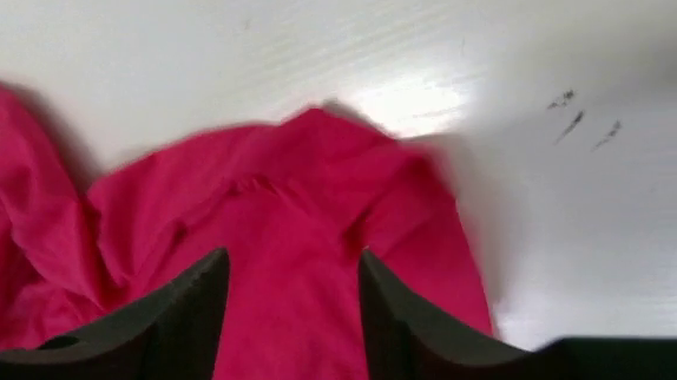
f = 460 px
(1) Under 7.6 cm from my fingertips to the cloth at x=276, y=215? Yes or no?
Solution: No.
